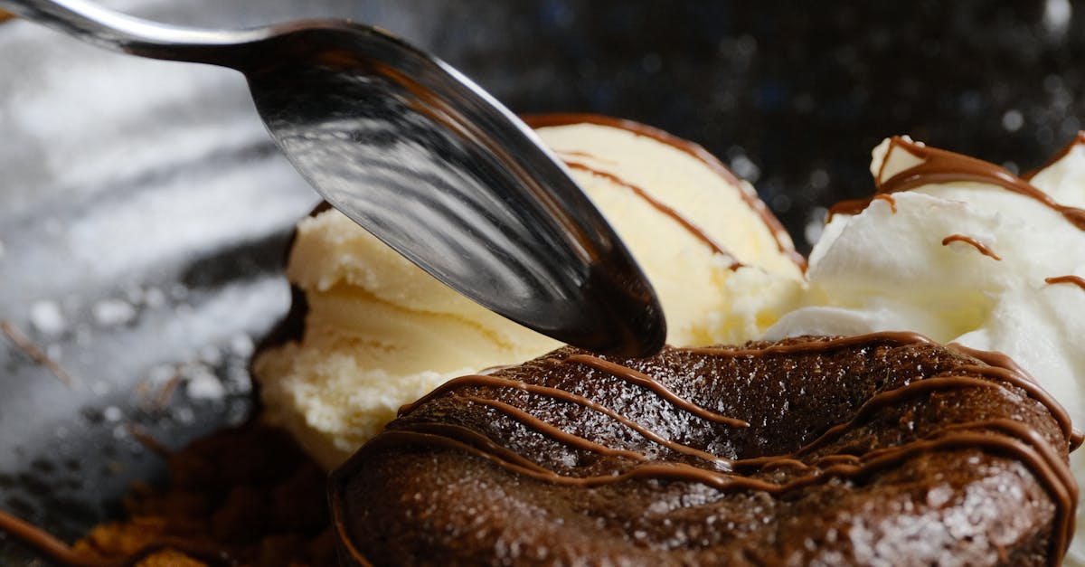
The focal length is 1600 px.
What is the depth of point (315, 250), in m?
0.19
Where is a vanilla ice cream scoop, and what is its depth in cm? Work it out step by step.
Pixel: (457, 336)
Edge pixels: (257, 372), (765, 211)
Size in the image = √((765 − 257)² + (372 − 211)²) = 533 px
True size ≈ 6.2 cm
Depth = focal length × true size / size in the image = 1600 × 6.2 / 533 = 18.6 cm
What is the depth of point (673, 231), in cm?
19.1
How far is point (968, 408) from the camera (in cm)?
14.1
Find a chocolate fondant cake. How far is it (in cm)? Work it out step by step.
Pixel: (721, 464)
Edge pixels: (336, 475), (1074, 442)
Size in the image = √((1074 − 336)² + (475 − 442)²) = 739 px
True size ≈ 6.6 cm
Depth = focal length × true size / size in the image = 1600 × 6.6 / 739 = 14.3 cm
